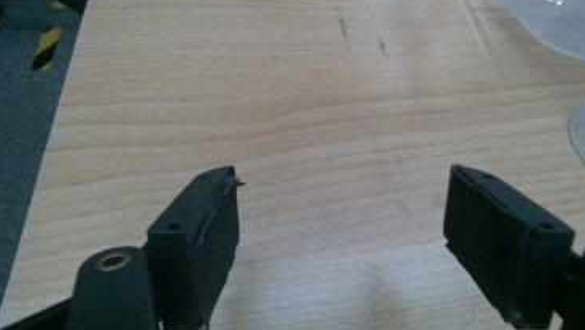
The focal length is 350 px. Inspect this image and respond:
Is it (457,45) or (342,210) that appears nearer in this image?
(342,210)

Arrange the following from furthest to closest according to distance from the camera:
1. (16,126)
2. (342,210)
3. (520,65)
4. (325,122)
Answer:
(16,126) > (520,65) > (325,122) > (342,210)

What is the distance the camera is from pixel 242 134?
0.512ft

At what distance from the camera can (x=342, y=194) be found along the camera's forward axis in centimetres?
14.3

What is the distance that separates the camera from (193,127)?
156 mm

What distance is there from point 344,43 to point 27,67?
0.957 meters

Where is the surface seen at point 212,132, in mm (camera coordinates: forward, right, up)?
(155, -36, 14)

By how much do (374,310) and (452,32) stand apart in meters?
0.167

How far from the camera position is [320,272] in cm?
12.7

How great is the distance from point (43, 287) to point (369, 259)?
113 mm

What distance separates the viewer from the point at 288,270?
0.127m

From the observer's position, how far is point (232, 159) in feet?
0.489

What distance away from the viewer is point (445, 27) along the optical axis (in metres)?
0.203

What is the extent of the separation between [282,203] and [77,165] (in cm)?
8.4

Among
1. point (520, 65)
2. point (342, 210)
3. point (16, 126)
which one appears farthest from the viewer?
point (16, 126)

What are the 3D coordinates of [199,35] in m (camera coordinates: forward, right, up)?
(0.188, -0.050, 0.070)

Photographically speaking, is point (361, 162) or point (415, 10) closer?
point (361, 162)

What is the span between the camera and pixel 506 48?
19.5cm

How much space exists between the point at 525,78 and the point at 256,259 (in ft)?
0.563

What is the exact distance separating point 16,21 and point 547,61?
1.225m

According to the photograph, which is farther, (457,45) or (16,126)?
(16,126)

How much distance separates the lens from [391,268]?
5.01 inches

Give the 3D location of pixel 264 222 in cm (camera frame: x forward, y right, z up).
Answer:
(13.7, -1.1, -2.3)
